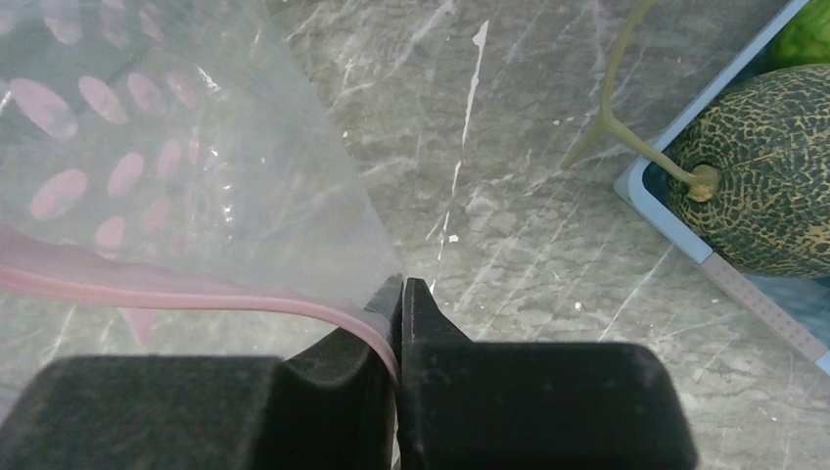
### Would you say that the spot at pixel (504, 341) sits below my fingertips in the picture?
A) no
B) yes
B

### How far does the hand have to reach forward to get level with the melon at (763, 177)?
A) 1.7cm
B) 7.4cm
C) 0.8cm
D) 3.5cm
B

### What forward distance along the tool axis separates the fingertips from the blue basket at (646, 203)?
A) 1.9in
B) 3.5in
B

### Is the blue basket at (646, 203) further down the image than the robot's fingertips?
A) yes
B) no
B

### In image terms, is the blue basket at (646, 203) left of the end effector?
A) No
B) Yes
A

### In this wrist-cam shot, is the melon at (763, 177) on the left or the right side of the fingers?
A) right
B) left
A

